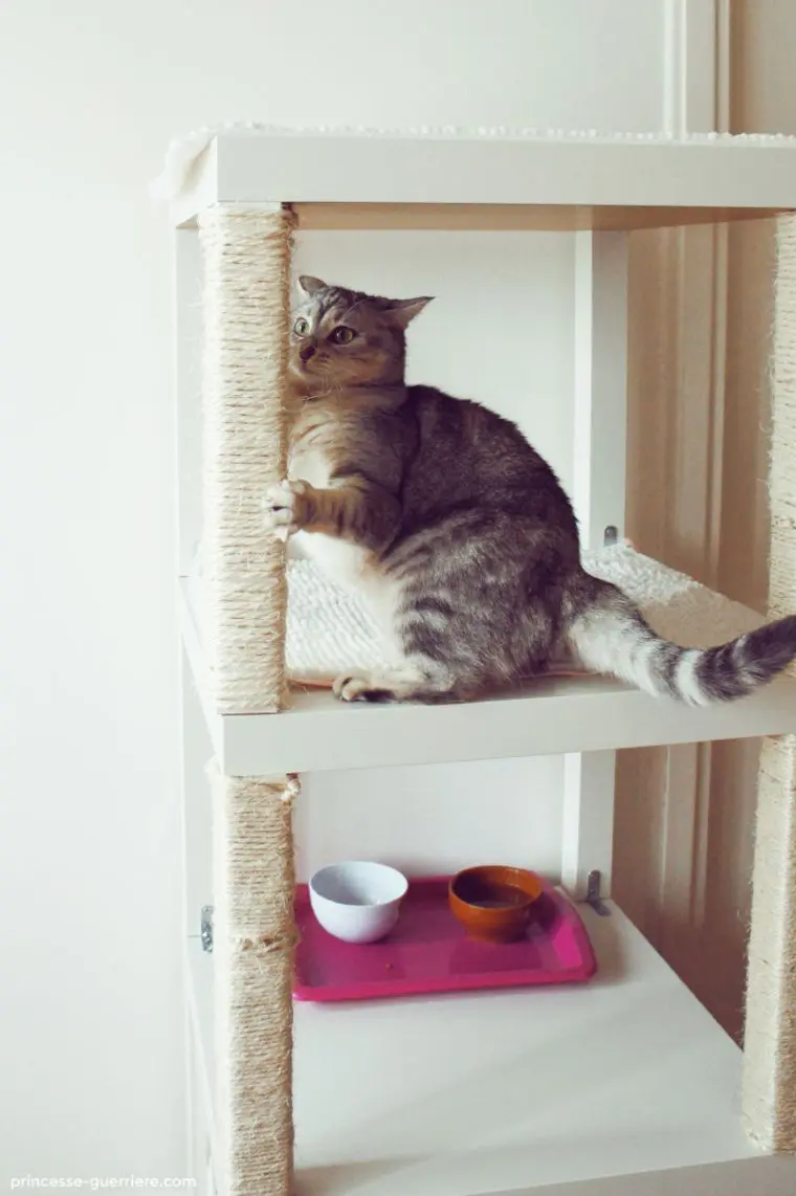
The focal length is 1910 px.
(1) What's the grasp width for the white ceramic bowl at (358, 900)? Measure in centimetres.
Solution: roughly 10 cm
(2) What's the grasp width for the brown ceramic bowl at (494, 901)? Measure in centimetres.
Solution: roughly 10 cm
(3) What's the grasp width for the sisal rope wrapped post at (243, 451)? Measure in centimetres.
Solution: roughly 6 cm
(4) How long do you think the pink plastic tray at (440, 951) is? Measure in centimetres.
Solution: roughly 32 cm
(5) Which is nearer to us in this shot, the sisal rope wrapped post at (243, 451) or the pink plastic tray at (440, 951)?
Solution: the sisal rope wrapped post
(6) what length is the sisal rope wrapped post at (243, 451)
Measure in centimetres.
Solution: roughly 41 cm
